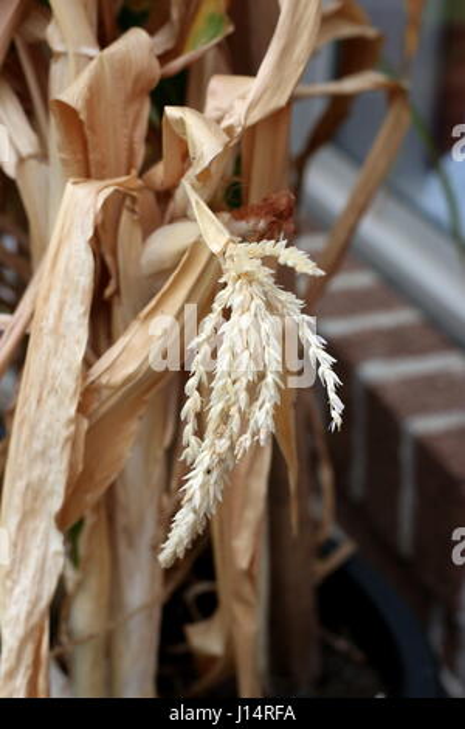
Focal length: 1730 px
- depth of the surface at [406, 317]
Answer in cm. Round it.
= 193
- Which is more close to camera, the black plant pot located at [380, 628] or the cream colored flower spike located at [241, 377]?
= cream colored flower spike
- Guess how far the surface at [126, 515] is from the lens. Answer in cm. Round it.
= 118
- Can you tell how far the surface at [389, 627] is from the camera (cm)? Round it.
= 145
- Camera distance of the surface at [411, 470] (cm)? Round it.
= 172
- Please determine how far apart the cream colored flower spike located at [241, 377] and the black plant pot located at [380, 628] are. Answer in cm. Round it.
= 64
- distance the surface at [406, 317] and the surface at [126, 515]
Answer in cm. Round it.
= 82
- The surface at [411, 470] and the surface at [389, 627]: distance (cm)? Round it.
= 29
